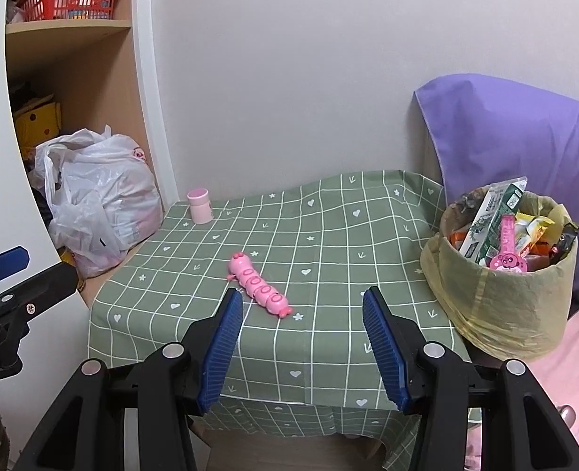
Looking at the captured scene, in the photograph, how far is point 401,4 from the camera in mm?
415

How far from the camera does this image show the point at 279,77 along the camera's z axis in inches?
21.48

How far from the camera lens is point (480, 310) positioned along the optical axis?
0.295 metres

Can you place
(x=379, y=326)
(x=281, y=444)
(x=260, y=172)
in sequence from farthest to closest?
1. (x=281, y=444)
2. (x=260, y=172)
3. (x=379, y=326)

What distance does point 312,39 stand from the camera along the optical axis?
49.0cm

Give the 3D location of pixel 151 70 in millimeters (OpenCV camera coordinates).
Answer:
(-327, -379, 546)

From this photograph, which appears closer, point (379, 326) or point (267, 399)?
point (379, 326)

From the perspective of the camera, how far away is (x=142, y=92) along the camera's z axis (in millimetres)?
541

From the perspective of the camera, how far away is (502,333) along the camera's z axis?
0.277 metres

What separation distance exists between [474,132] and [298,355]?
0.493 meters

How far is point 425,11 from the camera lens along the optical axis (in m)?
0.412

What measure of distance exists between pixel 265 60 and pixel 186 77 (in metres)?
0.190

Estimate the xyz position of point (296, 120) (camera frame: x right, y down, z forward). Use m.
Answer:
(0.013, -0.247, 0.593)

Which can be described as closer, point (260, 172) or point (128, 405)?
point (128, 405)

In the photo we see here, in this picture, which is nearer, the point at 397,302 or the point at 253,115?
the point at 397,302

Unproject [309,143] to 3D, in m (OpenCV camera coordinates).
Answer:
(0.044, -0.202, 0.616)

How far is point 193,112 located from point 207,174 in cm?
15.9

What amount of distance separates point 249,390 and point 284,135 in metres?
0.508

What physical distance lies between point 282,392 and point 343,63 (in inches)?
23.78

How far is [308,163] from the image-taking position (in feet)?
2.102

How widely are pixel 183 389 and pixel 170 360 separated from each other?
0.034 ft

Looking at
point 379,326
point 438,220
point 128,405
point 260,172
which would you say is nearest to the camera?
point 128,405

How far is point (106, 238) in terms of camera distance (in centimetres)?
47.9
